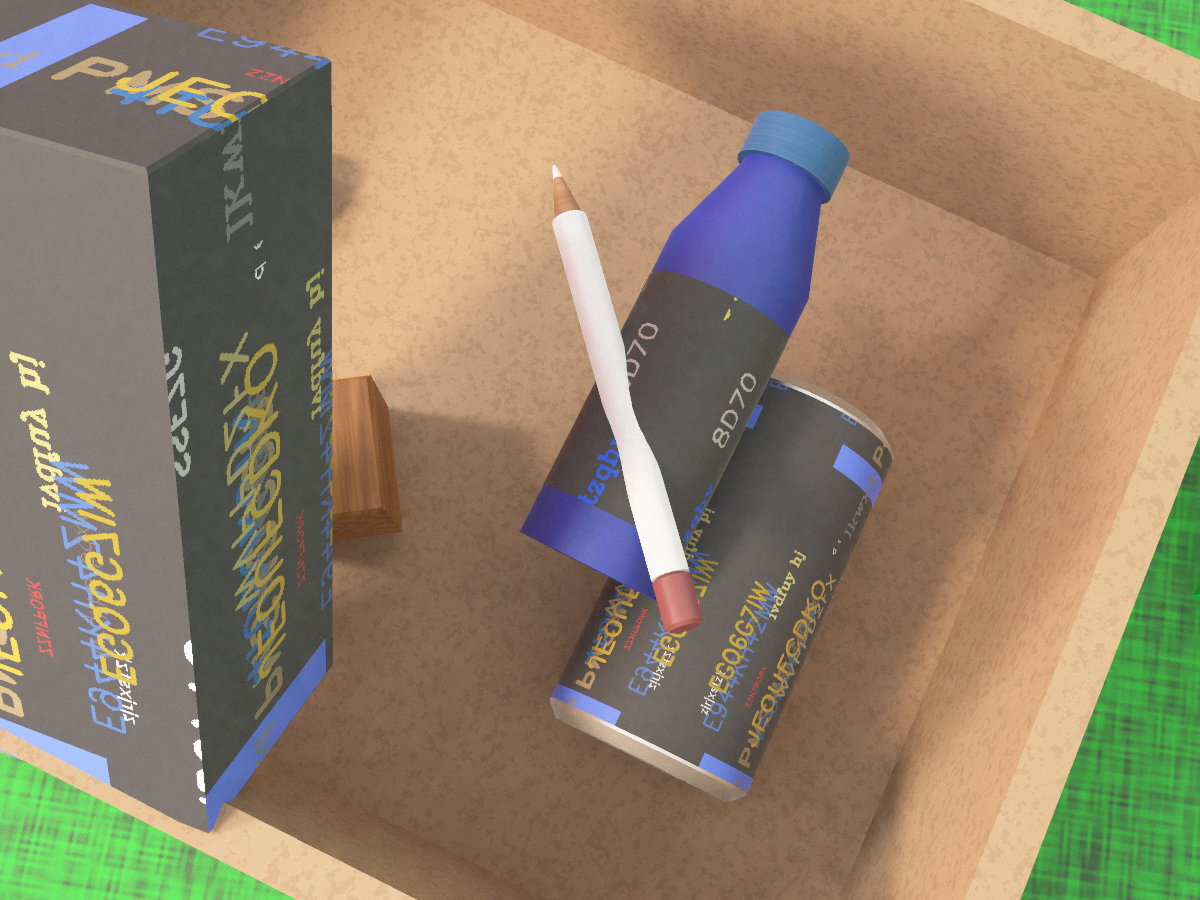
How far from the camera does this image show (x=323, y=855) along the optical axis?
30.9cm

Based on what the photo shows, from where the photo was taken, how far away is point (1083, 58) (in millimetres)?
362

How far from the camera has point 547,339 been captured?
1.508 feet

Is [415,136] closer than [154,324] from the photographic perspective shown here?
No

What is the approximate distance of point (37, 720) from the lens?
1.006 feet

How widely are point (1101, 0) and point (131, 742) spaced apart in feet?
1.409

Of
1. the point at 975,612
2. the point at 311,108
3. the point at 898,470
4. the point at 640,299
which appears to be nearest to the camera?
the point at 311,108

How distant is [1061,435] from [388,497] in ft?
0.708

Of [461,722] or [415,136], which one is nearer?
[461,722]

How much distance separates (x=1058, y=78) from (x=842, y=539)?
0.147 m

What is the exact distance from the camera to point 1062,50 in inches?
14.28

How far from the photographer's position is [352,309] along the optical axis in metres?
0.460

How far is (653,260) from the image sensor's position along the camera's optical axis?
0.467 m

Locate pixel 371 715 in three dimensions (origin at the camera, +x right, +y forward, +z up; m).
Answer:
(-0.075, 0.431, -0.088)

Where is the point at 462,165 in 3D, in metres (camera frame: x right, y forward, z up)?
(-0.050, 0.473, 0.103)

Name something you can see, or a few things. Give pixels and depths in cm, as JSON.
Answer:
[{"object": "pen", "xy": [622, 415], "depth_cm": 35.3}]

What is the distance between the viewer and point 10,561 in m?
0.276

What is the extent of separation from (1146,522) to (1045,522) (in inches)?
2.35
